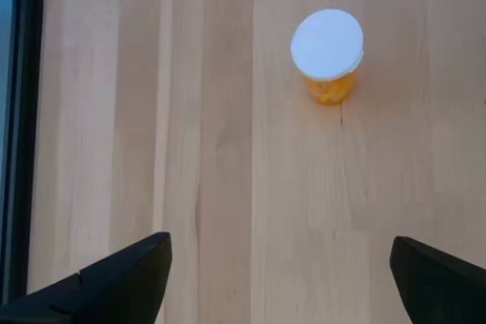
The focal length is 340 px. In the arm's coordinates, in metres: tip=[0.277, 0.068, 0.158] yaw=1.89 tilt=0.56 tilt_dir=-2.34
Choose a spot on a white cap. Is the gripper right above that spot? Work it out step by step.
White cap: pixel (326, 45)
Where the gripper would land: (325, 245)
Offset right in the image ≈ 0.011 m
Offset up in the image ≈ 0.126 m
Image right, in the arm's axes = (cos(yaw), sin(yaw)) = (cos(1.89), sin(1.89)) = (-0.314, 0.949)
Image up, in the arm's axes = (-sin(yaw), cos(yaw)) = (-0.949, -0.314)
Move = offset right · image right + offset up · image up = 0.011 · (-0.314, 0.949) + 0.126 · (-0.949, -0.314) = (-0.123, -0.029) m
Target = tip + move = (0.277, 0.068) + (-0.123, -0.029) = (0.154, 0.039) m
Length of the move = √((-0.123)² + (-0.029)²) = 0.126 m
Lined up (within 0.02 m)? 0.126 ≥ 0.02, so no
